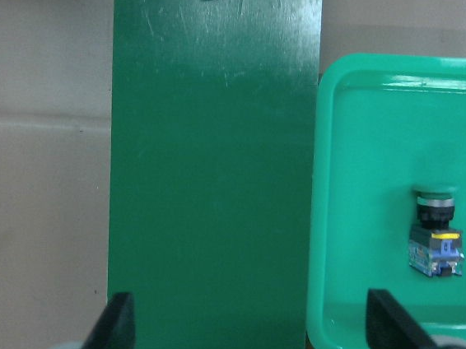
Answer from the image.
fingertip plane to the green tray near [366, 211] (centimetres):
19.3
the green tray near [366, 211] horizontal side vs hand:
right
